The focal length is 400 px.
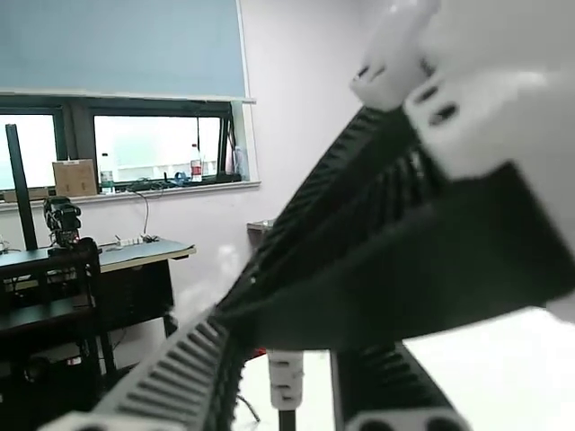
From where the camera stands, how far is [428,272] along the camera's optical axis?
0.215 ft

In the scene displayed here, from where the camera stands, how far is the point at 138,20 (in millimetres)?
2252

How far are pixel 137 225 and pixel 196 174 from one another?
1.627 ft

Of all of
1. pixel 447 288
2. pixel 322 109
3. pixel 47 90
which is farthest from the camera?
pixel 322 109

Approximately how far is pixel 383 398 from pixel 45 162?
2.47 metres

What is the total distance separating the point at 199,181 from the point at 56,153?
0.80 meters

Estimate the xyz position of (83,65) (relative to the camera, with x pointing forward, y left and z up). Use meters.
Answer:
(2.117, 1.062, 0.785)

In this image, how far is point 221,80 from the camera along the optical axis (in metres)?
2.52

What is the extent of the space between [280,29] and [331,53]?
16.78 inches

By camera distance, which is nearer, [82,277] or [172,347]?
[172,347]

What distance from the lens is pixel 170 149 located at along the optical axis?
2478 millimetres

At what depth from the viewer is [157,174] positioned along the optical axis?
2.45 meters

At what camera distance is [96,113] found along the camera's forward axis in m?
2.25

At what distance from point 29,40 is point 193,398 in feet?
8.02

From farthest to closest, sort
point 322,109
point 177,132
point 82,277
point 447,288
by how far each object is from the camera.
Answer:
1. point 322,109
2. point 177,132
3. point 82,277
4. point 447,288

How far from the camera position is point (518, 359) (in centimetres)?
46.7

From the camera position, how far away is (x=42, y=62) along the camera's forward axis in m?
2.02

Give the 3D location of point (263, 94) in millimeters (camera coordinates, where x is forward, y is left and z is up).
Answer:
(2700, 158, 813)

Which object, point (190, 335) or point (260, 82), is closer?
point (190, 335)

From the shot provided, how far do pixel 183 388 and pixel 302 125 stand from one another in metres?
2.87

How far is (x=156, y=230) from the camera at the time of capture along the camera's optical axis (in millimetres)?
2367

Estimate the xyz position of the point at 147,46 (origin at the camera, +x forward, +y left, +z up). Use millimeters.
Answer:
(2282, 782, 956)
